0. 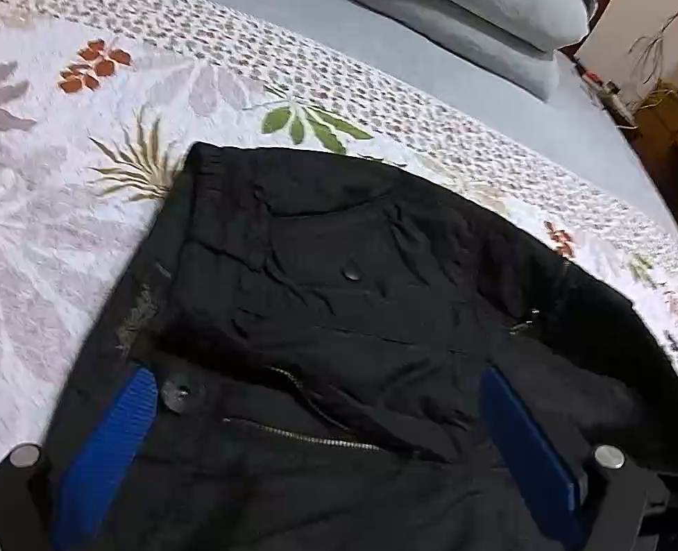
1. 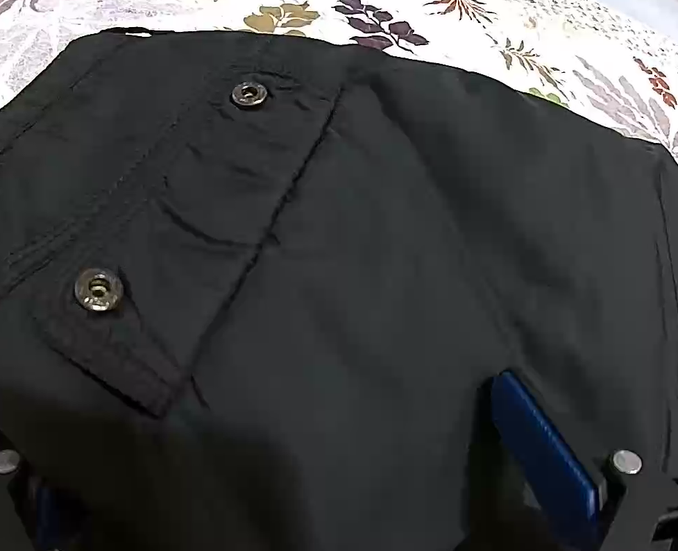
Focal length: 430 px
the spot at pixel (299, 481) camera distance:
8.5cm
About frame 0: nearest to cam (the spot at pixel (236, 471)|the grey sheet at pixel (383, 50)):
the spot at pixel (236, 471)
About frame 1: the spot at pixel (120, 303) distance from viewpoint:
9.0cm
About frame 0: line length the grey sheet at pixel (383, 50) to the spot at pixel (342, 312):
54.1cm
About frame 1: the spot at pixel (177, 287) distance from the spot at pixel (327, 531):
6.6cm
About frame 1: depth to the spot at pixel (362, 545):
8.4cm
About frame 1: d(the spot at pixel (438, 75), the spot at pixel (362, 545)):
15.7cm
